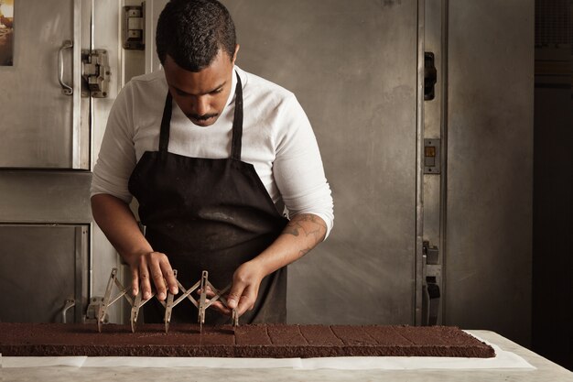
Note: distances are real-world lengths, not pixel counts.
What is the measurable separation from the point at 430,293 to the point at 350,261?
1.34 feet

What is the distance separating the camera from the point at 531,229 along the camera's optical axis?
3.04 m

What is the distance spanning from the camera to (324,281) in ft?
9.18

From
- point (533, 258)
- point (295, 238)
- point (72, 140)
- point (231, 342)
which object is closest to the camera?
point (231, 342)

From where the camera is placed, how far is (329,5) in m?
2.76

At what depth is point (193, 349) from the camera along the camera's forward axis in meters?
1.50

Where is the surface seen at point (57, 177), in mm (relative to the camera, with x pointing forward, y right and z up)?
(2877, -1015, 61)

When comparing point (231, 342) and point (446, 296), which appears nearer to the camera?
point (231, 342)

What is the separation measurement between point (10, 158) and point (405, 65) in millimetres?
1726

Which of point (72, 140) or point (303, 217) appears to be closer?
point (303, 217)

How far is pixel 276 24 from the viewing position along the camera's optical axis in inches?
108

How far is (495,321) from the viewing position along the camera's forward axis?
3049 millimetres

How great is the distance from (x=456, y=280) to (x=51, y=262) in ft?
5.99

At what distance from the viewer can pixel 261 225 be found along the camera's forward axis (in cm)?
208

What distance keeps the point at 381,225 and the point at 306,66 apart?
0.75 metres

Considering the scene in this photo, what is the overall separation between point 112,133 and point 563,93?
9.06 ft

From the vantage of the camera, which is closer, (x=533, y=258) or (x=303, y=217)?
(x=303, y=217)

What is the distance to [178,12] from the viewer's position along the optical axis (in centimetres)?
183

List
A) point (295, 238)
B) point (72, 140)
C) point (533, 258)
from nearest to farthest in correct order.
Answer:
point (295, 238)
point (72, 140)
point (533, 258)

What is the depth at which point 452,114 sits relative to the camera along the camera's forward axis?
3.00m

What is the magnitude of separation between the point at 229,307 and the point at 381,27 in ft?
5.13

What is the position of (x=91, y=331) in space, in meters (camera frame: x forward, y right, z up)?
(1.67, -0.50, -0.36)

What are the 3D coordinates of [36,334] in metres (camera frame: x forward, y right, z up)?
(1.62, -0.63, -0.36)
